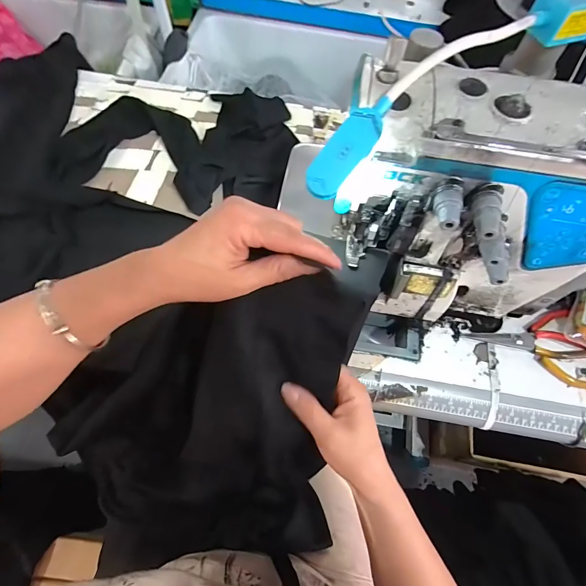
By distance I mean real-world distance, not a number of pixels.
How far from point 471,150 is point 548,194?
0.267 ft

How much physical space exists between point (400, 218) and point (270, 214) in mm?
160

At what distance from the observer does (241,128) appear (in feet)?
1.967

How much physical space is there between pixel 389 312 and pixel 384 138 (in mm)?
227

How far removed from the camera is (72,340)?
23.7 centimetres

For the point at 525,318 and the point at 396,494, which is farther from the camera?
the point at 525,318

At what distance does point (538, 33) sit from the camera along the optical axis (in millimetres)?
332

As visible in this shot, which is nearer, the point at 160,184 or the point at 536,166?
the point at 536,166

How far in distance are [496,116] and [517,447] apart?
1.016 metres

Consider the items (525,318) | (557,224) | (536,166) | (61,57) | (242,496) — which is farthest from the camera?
(61,57)

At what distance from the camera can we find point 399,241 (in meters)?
0.372

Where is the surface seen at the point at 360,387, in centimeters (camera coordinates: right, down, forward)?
(6.0, 8.6, 30.0)

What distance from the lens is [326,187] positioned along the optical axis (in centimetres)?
27.8

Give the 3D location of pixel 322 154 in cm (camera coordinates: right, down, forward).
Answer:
(2.3, -10.8, 27.5)

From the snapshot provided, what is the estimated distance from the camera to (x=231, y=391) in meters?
0.316

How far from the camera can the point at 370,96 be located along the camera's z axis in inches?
11.72

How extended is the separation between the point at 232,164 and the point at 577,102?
428 millimetres

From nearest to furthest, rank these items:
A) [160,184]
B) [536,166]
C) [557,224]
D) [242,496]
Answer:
[536,166] < [557,224] < [242,496] < [160,184]

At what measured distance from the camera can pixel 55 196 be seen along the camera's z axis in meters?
0.501

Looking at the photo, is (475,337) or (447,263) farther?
(475,337)

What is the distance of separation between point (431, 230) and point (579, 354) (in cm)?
29.2

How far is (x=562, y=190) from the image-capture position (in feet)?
0.964

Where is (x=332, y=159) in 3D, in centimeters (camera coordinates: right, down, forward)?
(3.1, -10.4, 27.6)
